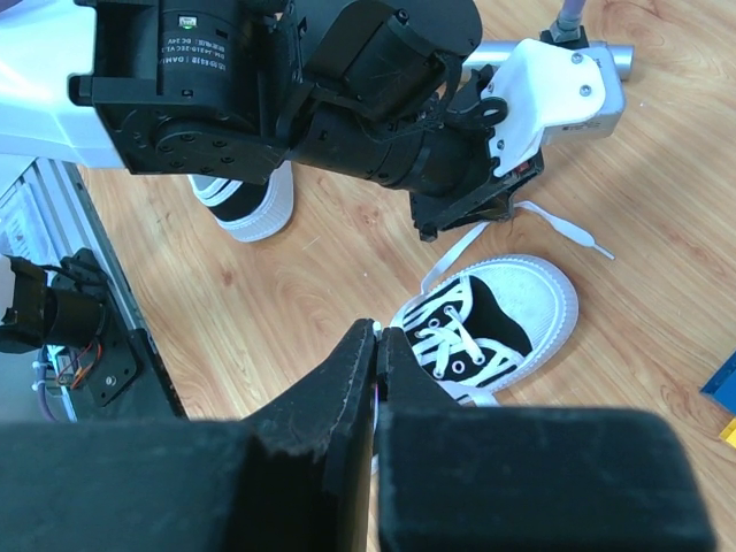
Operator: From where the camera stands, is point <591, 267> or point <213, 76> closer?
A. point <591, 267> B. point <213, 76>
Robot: B.
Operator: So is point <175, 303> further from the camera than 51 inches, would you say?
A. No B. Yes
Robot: A.
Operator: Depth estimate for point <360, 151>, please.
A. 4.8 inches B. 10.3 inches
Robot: B.
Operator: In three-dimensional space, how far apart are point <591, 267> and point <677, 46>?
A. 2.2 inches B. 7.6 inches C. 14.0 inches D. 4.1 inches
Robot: B.
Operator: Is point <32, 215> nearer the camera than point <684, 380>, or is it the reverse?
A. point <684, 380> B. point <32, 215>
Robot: A.
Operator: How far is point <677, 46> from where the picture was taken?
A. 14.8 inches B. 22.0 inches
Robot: A.
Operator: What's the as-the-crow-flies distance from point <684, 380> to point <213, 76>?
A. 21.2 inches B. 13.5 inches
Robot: B.
